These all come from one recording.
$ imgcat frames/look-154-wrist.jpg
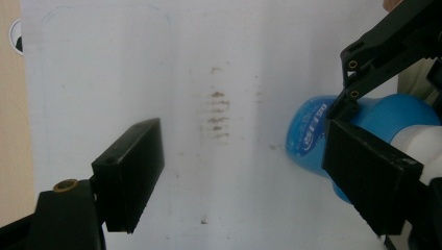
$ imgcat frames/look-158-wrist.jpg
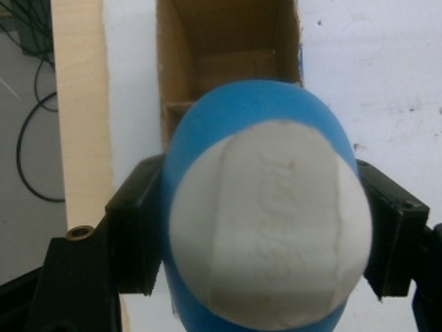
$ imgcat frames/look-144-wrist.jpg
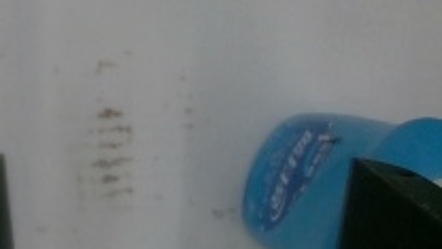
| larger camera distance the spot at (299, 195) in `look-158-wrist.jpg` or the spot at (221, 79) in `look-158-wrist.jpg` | spot at (221, 79) in `look-158-wrist.jpg` |
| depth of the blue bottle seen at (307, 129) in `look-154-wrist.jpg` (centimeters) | 24 |
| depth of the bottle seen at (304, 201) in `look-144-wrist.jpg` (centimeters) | 22 |
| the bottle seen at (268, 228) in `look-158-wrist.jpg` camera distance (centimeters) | 6 |
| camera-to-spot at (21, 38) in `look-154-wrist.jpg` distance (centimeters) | 32 |
